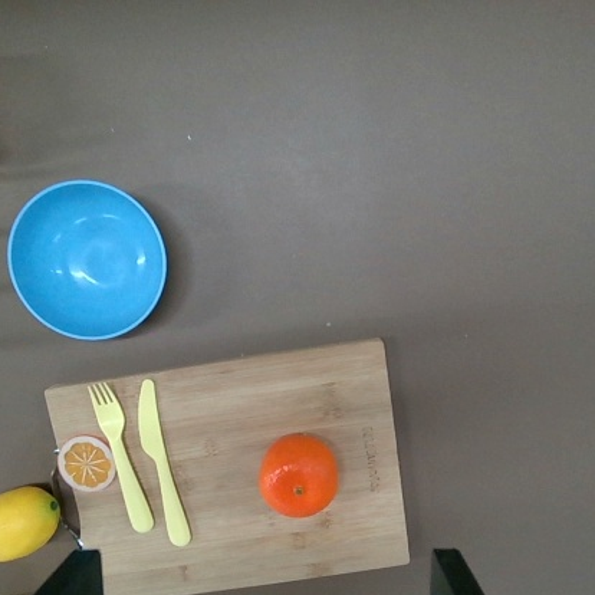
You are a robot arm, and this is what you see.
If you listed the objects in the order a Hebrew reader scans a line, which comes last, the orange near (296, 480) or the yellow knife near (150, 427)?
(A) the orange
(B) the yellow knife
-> (B)
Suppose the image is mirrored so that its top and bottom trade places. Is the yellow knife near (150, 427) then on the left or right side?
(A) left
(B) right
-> (A)
